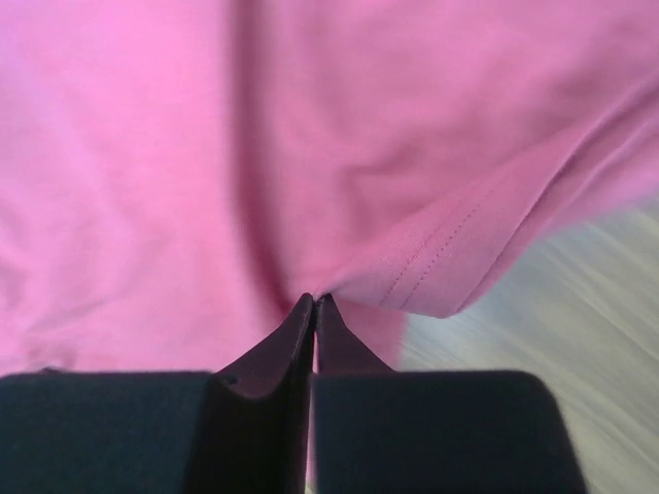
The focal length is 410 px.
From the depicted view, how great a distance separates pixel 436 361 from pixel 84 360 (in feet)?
0.76

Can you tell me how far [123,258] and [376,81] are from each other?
178 millimetres

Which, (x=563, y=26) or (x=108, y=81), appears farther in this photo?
(x=108, y=81)

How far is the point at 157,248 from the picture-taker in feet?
0.77

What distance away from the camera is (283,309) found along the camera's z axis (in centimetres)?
22.9

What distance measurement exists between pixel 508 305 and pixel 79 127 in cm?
24.8

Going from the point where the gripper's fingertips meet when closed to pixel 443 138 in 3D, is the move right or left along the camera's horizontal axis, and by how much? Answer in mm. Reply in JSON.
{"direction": "right", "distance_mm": 56}

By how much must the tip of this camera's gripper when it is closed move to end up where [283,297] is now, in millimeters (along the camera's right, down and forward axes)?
(-21, 8, 78)

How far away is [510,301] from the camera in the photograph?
0.20 meters

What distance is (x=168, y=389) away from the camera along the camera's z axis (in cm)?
3.4

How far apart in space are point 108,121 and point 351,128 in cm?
13.4

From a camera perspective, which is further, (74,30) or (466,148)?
(74,30)

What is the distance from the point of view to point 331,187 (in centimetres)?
20.1

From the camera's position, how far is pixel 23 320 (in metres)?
0.26

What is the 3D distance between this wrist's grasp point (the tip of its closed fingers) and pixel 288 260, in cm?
7.4

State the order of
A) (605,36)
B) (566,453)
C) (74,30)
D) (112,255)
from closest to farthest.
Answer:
(566,453), (605,36), (74,30), (112,255)

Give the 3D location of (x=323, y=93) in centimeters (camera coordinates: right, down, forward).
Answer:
(-0.4, -7.3, 18.8)

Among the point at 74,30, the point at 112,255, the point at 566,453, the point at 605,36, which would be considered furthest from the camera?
the point at 112,255

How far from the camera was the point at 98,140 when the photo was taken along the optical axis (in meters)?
0.22

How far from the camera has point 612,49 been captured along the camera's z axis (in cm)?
15.8

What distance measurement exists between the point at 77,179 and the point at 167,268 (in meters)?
0.07

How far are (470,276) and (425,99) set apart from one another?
0.264 feet

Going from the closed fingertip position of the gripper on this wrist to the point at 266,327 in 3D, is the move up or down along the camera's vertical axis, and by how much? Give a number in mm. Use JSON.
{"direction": "down", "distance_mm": 26}

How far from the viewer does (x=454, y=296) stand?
0.18m

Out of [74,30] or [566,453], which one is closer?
[566,453]

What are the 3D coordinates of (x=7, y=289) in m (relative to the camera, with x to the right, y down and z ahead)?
(-0.212, 0.026, 0.260)

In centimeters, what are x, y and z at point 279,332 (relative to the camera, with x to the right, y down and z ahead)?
(-1.4, 2.2, 10.6)
